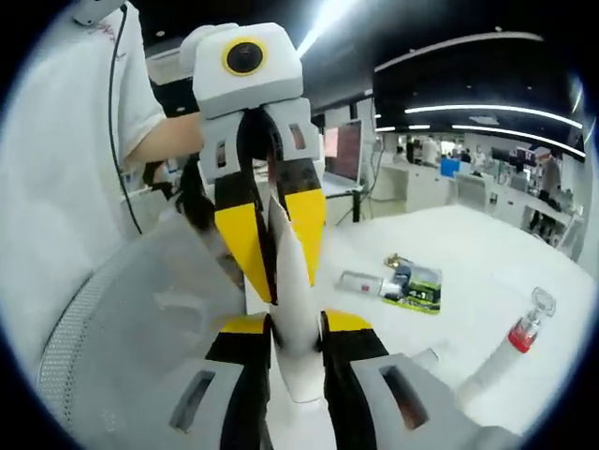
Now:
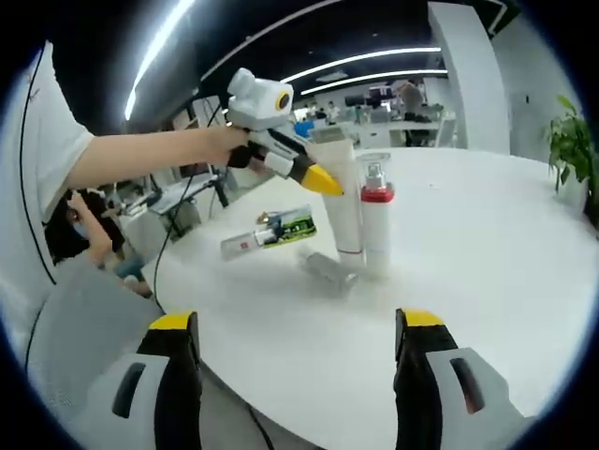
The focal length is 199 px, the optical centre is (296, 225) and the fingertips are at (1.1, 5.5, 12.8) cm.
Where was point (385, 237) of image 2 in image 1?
[496, 377]
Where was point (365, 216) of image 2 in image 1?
[499, 351]
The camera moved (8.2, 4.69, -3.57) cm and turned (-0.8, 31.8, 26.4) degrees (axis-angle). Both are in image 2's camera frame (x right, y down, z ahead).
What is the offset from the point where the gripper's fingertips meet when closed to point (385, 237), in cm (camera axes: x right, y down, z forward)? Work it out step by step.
Same point in image 1: (496, 377)
Lens distortion: too large to triangulate
Depth: about 22.2 cm
Right of the camera: about 10.6 cm
Down from the camera: about 1.4 cm
From the fingertips = (right, down, depth) - fingertips = (10.6, 1.4, 22.2) - (1.1, 5.5, 12.8) = (9.5, -4.1, 9.4) cm
Would closing now pinch that exact spot? no
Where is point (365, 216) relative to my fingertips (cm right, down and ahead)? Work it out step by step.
Same point in image 1: (499, 351)
Lens distortion: too large to triangulate
Depth: about 22.5 cm
Right of the camera: about 8.1 cm
Down from the camera: about -1.2 cm
From the fingertips = (right, down, depth) - fingertips = (8.1, -1.2, 22.5) - (1.1, 5.5, 12.8) = (7.0, -6.7, 9.7) cm
Would closing now pinch that exact spot? no
